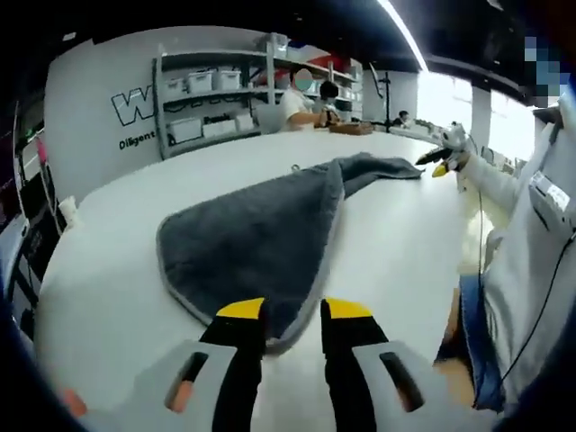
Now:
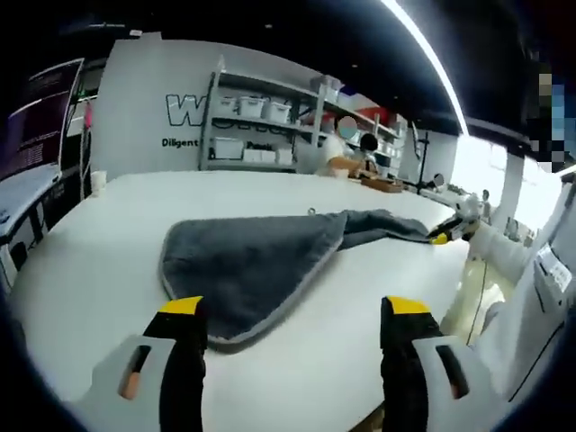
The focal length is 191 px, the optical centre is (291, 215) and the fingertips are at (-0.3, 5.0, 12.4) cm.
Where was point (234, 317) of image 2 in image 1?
[275, 307]
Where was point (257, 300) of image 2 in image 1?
[287, 280]
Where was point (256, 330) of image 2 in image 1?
[303, 315]
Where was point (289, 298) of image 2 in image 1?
[321, 266]
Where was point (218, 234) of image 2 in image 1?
[213, 219]
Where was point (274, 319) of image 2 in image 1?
[315, 295]
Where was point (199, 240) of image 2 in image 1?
[196, 233]
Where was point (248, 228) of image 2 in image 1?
[241, 202]
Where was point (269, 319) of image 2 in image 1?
[311, 298]
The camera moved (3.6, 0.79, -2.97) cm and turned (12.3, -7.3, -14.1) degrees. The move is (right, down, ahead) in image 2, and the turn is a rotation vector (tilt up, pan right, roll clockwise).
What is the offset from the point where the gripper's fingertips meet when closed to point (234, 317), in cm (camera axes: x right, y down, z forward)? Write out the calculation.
Match in image 1: (275, 307)
Lens distortion: too large to triangulate
Estimated depth: about 16.8 cm
Right of the camera: about -5.8 cm
Down from the camera: about 10.3 cm
Offset = (right, down, depth) - fingertips = (-5.8, 10.3, 16.8) - (-0.3, 5.0, 12.4) = (-5.5, 5.3, 4.4) cm
Is that point where the fingertips would close? no
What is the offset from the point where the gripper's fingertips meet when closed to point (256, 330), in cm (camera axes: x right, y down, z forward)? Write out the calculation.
Match in image 1: (303, 315)
Lens distortion: too large to triangulate
Estimated depth: about 15.7 cm
Right of the camera: about -3.3 cm
Down from the camera: about 11.0 cm
Offset = (right, down, depth) - fingertips = (-3.3, 11.0, 15.7) - (-0.3, 5.0, 12.4) = (-3.0, 6.0, 3.3) cm
Is that point where the fingertips would close? no
